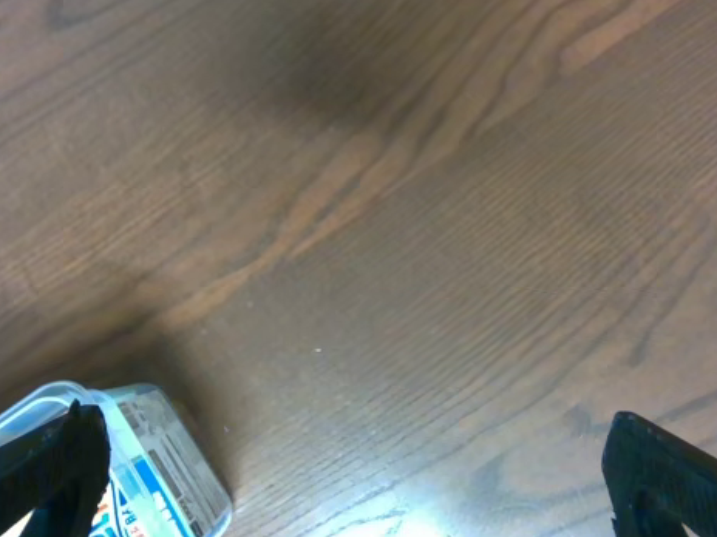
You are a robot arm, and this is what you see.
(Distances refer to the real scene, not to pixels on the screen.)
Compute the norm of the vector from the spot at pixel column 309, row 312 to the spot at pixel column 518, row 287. 13.8 centimeters
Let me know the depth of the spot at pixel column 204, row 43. 36.3 centimeters
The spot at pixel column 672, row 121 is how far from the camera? 32.5 centimeters
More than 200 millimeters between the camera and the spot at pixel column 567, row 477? Yes
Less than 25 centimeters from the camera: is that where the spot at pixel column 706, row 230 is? No
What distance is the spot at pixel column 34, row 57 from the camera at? 37.6 centimeters
